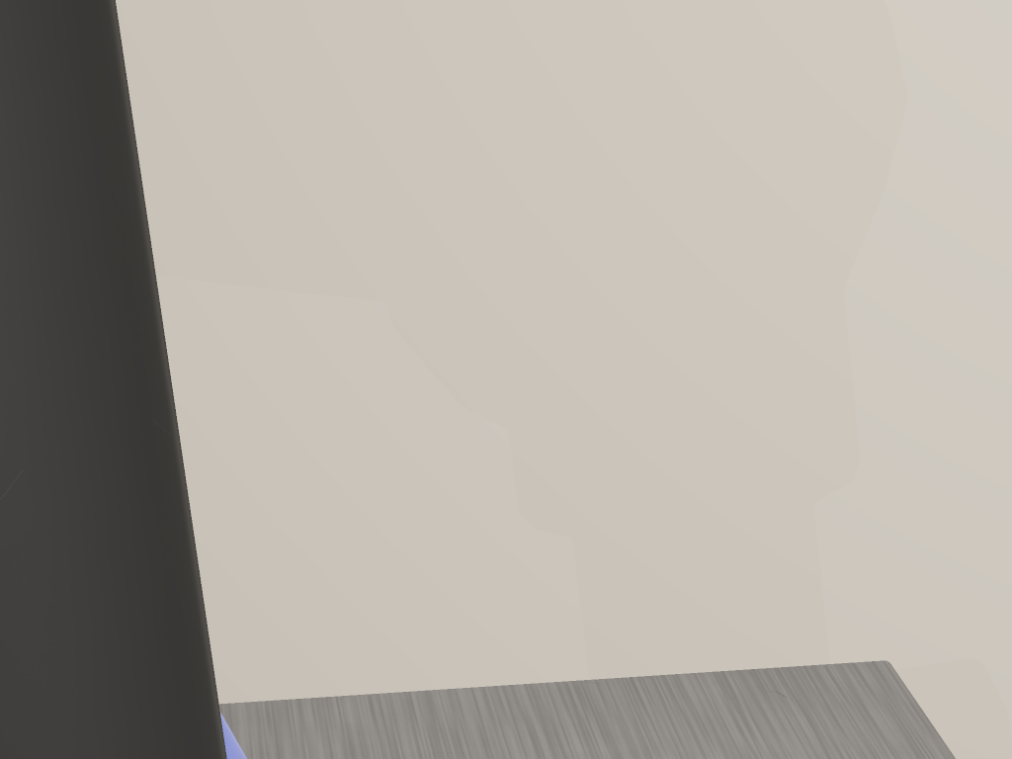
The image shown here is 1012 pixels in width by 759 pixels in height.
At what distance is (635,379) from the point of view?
8.885 feet

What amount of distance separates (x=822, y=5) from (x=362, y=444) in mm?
648

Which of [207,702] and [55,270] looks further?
[207,702]

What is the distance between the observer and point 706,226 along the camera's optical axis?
8.673 ft

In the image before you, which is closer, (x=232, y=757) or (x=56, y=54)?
(x=56, y=54)

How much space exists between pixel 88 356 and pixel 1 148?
0.125 ft

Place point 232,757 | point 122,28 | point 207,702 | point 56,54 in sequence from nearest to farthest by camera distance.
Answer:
point 56,54, point 207,702, point 232,757, point 122,28

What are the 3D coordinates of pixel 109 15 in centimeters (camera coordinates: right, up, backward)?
(-6.5, 6.0, -45.9)

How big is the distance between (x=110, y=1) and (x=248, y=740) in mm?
481

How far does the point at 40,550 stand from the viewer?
18.00 inches

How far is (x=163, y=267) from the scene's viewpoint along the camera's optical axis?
9.277 feet

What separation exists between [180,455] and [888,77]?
2.118m

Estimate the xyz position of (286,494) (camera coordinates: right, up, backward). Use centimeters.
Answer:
(-22.4, -11.7, -285.9)

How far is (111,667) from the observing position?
0.469 m

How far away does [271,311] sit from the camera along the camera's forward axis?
2805mm

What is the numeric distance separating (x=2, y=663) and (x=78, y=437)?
0.039 meters

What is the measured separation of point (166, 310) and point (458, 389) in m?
0.315

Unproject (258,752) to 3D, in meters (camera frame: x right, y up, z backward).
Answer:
(-0.079, -0.120, -0.901)

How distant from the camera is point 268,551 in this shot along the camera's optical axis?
9.461 ft

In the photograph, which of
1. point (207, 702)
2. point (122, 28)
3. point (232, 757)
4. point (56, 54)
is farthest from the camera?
point (122, 28)

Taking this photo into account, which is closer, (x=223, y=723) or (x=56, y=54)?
(x=56, y=54)

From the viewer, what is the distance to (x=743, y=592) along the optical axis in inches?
107.76

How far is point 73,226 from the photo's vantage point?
1.483ft
